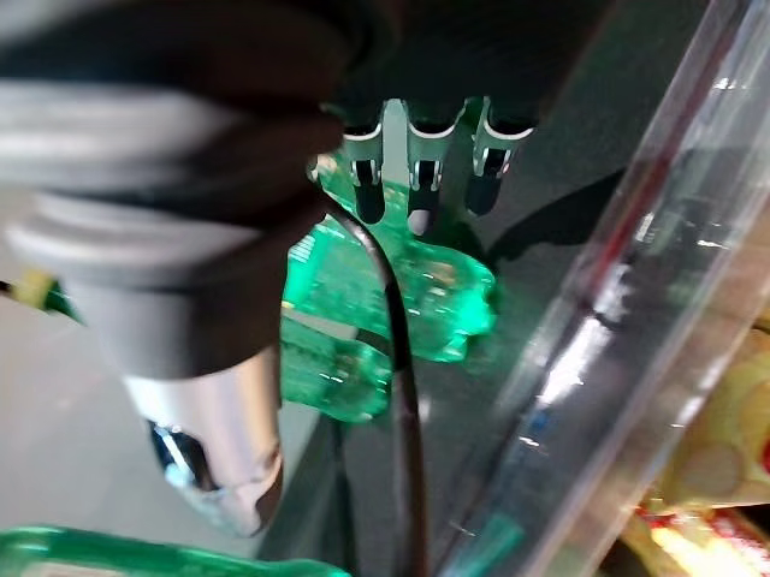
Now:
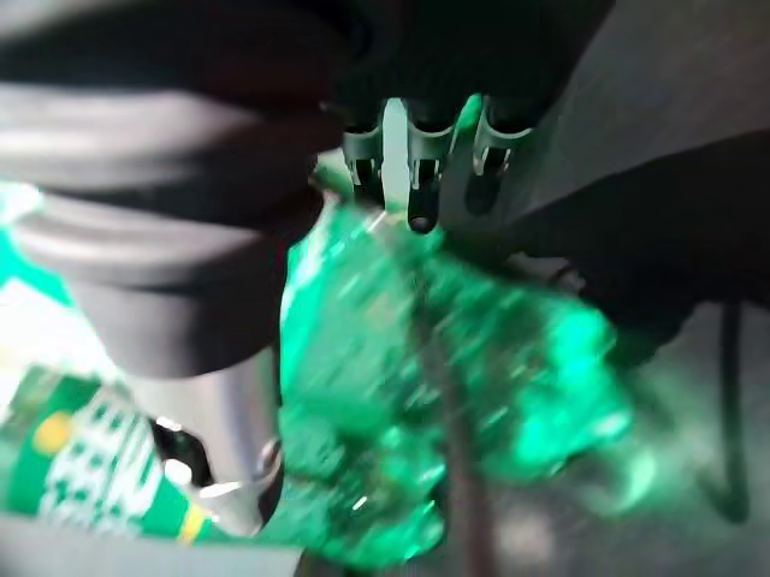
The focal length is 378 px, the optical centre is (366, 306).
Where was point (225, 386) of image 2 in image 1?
on the gripper
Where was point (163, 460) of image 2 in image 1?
on the gripper
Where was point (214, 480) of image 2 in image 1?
on the gripper
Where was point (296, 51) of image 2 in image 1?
on the gripper
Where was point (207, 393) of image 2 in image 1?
on the gripper
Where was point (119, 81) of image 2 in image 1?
on the gripper
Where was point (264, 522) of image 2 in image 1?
on the gripper
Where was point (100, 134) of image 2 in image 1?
on the gripper
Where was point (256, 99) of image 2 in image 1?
on the gripper
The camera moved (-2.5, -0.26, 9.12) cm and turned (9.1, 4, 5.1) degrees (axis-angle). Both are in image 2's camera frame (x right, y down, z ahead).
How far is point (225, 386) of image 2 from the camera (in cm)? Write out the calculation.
In image 1: it moves with the camera, so can't triangulate
Depth by eye ≈ 6.2 cm
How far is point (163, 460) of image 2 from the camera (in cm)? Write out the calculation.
In image 1: it moves with the camera, so can't triangulate
Depth by eye ≈ 7.1 cm
